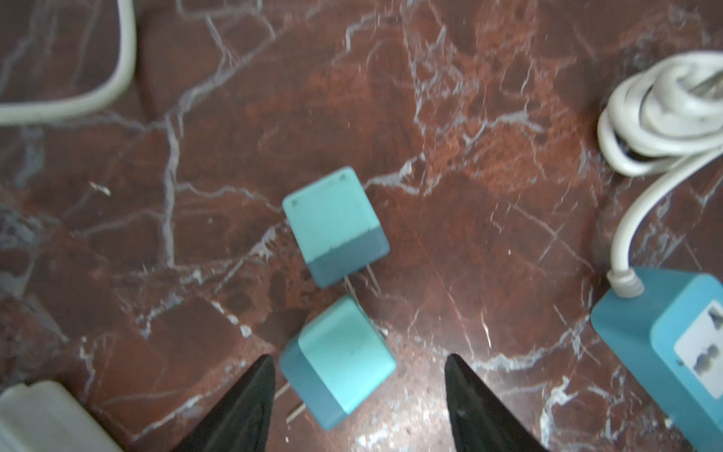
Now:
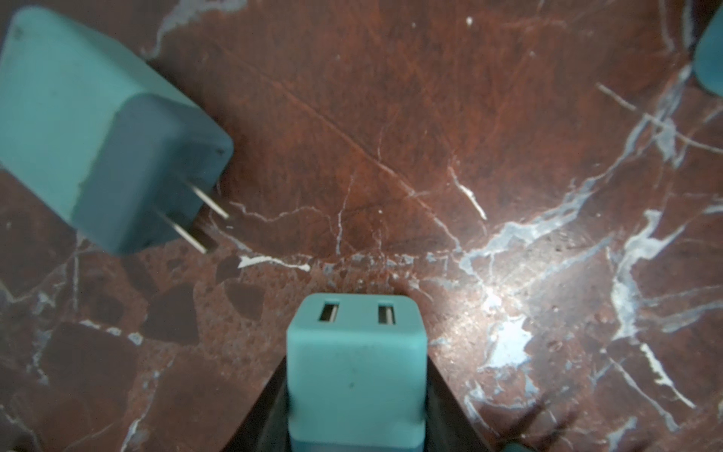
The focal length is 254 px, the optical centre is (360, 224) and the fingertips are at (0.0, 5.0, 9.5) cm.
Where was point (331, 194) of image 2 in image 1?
[418, 298]
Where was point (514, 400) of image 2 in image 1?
out of view
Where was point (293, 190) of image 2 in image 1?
[400, 285]
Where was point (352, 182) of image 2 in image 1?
[431, 297]
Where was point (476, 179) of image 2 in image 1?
[492, 324]
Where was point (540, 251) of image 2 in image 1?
[511, 377]
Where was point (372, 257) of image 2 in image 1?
[425, 343]
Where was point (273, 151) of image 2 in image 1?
[398, 262]
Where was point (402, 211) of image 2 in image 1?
[451, 324]
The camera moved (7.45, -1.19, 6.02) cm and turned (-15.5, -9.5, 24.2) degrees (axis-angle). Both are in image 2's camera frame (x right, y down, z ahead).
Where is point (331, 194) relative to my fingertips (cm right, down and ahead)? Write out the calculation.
Same point in image 1: (418, 298)
Lens distortion: small
Corrected for the turn = (418, 298) rotated by (15.5, 9.5, -24.2) degrees = (473, 191)
Disparity in x = 473 − 331 = 142 px
Pixels from centre = 473 − 360 = 113 px
Depth = (focal length × move right − pixels from centre × move ahead) / disparity = (254 × 7.45 − 113 × 6.02) / 142 = (1892.3 − 680.26) / 142 = 1212.04 / 142 = 8.5 cm
Right of the camera = (x − centre x) × depth / focal length = (331 − 360) × 8.5 / 254 = -1.0 cm
Down from the camera = (y − centre y) × depth / focal length = (194 − 224) × 8.5 / 254 = -1.0 cm
From the fingertips = (right, down, depth) − fingertips = (-1.0, -1.0, 8.5) − (0.0, 5.0, 9.5) = (-1.0, -6.0, -1.0) cm
Is that point where the fingertips would close? no
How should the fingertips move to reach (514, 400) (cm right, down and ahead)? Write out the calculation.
Same point in image 1: out of view, so can't triangulate
Depth by eye ≈ 9.8 cm
Right of the camera ≈ 5.9 cm
Down from the camera ≈ 6.4 cm
From the fingertips = (right, down, depth) − fingertips = (5.9, 6.4, 9.8) − (0.0, 5.0, 9.5) = (5.9, 1.4, 0.3) cm
Is that point where the fingertips would close? no
